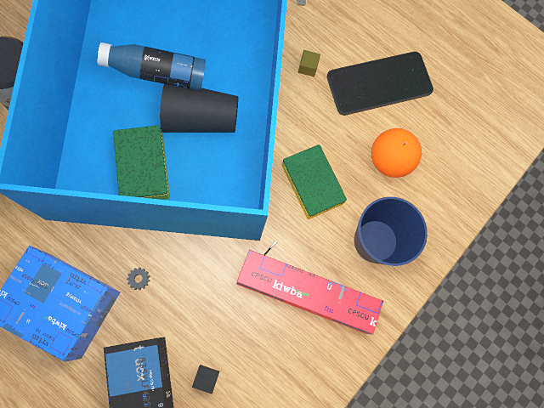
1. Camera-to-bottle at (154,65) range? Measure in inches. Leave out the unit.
26.7
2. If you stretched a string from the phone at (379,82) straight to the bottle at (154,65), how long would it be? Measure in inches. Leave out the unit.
13.6
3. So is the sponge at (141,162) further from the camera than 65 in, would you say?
Nope.
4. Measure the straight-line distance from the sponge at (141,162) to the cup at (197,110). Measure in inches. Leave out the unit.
4.1
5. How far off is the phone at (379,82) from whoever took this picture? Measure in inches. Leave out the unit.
31.8
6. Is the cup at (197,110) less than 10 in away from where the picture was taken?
Nope.
